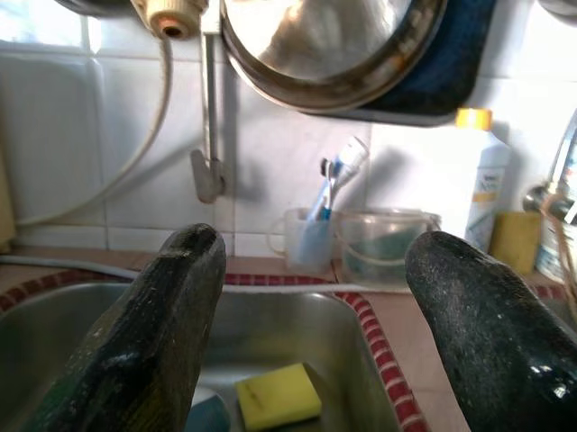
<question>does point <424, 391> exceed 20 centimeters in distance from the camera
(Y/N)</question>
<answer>Y</answer>
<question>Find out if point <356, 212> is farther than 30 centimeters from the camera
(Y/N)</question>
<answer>Y</answer>
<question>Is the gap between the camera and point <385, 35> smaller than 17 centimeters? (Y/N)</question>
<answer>N</answer>
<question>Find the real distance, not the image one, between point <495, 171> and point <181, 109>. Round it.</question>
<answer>41 centimeters</answer>
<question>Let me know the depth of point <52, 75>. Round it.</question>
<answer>48 centimeters</answer>
